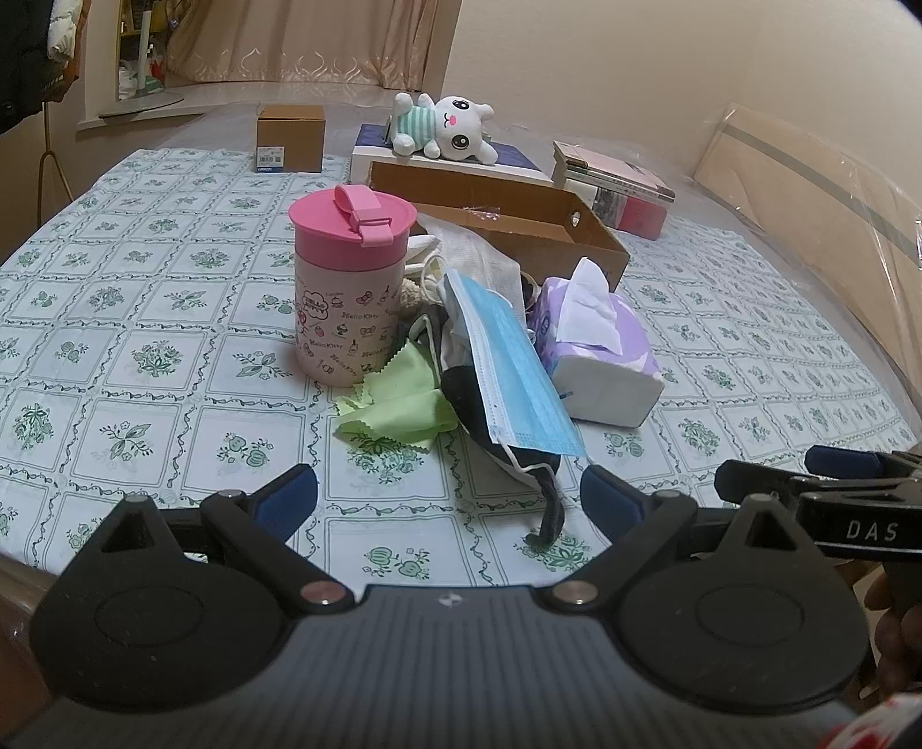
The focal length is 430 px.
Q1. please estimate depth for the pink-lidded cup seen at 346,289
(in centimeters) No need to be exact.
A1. Around 28 centimeters.

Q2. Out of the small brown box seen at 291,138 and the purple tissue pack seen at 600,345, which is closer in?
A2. The purple tissue pack.

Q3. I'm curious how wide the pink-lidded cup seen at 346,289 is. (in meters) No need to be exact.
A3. Around 0.08 meters.

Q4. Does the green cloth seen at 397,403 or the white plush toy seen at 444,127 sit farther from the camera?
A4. The white plush toy.

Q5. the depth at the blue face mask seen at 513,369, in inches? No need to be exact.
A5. Around 11 inches.

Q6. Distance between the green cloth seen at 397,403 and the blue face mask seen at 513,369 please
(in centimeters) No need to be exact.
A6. Around 8 centimeters.

